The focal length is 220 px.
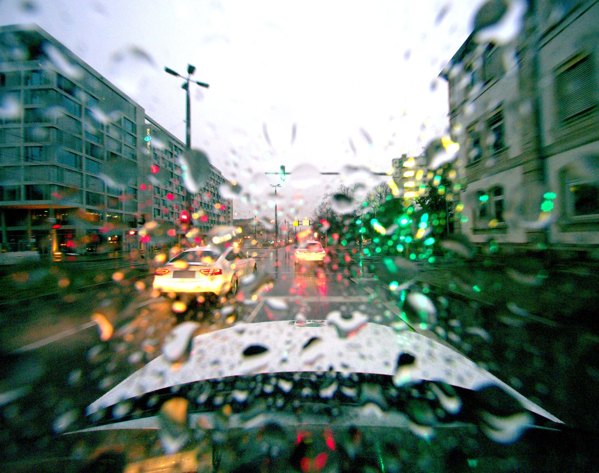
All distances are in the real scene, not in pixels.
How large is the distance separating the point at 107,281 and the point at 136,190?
57274 mm

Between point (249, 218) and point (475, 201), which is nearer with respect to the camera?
point (475, 201)

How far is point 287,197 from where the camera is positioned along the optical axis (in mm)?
64657

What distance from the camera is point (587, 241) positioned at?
778 cm

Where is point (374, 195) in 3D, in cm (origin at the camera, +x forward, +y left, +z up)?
(1281, -406, 223)

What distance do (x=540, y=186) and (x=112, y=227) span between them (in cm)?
6194

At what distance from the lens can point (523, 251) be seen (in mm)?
9890

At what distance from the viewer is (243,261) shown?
714cm

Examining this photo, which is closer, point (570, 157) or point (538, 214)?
point (570, 157)

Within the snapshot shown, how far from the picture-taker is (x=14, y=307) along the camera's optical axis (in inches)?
207

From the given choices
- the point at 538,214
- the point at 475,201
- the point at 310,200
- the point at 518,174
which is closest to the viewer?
the point at 538,214

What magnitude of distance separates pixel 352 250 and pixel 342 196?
22.4 meters

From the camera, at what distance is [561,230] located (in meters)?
8.56

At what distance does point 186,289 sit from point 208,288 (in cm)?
44

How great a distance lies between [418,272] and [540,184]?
589 cm

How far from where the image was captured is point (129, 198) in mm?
50984

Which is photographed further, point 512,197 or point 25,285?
point 512,197

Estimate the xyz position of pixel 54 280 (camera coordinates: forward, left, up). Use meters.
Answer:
(8.62, 9.58, -1.73)

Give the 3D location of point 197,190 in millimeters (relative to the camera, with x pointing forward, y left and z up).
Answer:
(78503, 37163, 15300)

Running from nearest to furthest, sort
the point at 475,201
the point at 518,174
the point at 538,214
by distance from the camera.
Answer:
the point at 538,214, the point at 518,174, the point at 475,201

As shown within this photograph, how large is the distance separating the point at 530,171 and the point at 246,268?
40.0ft

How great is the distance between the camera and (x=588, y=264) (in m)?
7.71

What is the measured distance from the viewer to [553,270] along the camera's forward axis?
8453 mm
